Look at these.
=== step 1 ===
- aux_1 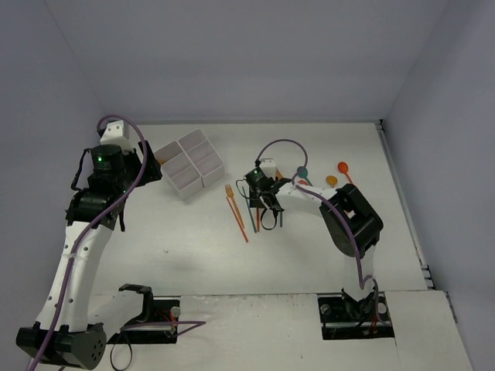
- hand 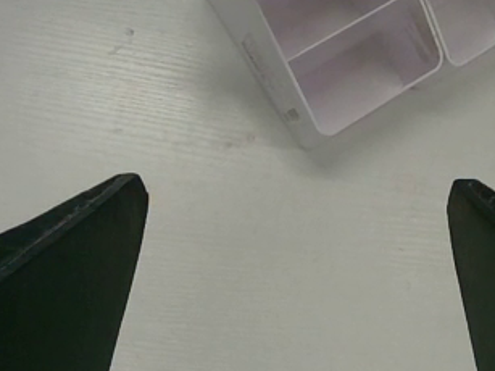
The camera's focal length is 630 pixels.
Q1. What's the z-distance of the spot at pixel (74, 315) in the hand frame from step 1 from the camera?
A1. approximately 117 mm

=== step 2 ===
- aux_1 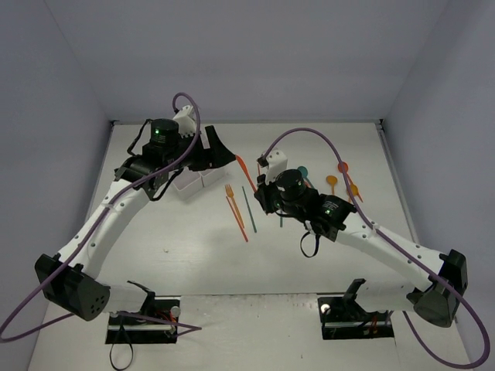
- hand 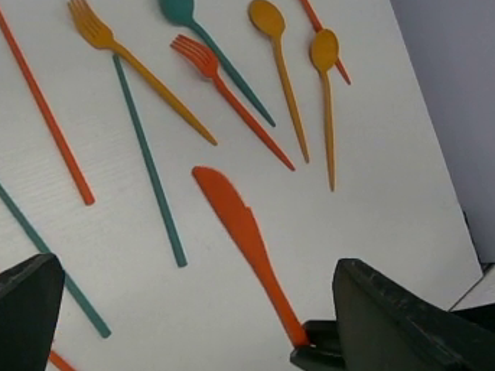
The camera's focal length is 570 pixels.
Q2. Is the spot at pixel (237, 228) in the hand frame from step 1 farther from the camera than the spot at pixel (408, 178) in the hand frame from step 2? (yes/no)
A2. no

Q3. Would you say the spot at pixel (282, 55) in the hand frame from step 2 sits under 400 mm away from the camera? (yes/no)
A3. no

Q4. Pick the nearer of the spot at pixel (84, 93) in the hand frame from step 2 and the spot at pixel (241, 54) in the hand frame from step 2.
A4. the spot at pixel (84, 93) in the hand frame from step 2

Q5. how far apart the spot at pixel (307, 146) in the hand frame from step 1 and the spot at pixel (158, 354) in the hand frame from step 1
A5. approximately 161 mm

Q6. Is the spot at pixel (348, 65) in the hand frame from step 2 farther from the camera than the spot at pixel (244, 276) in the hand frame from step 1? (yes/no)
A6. yes

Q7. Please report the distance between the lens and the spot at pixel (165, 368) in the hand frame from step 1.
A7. approximately 412 mm

